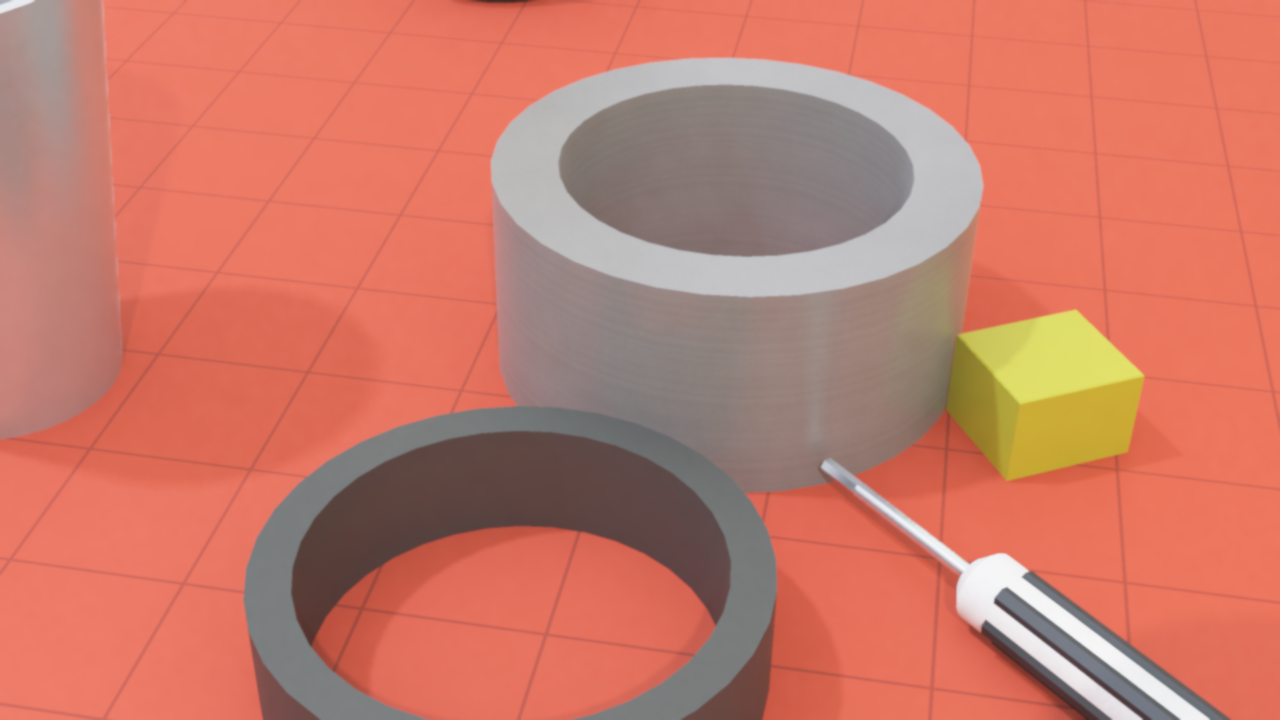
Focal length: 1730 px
**depth check: the block near (1043, 394) vs the spot at (773, 171), which is farther**
I'd go with the spot at (773, 171).

**camera to the spot at (1272, 85) distance pls**
It's roughly 20in from the lens.

**Which is closer: the spot at (369, 478), the spot at (673, 150)?**
Going with the spot at (369, 478).

**Guess how far the spot at (1136, 121) is from the lens.**
Around 19in.

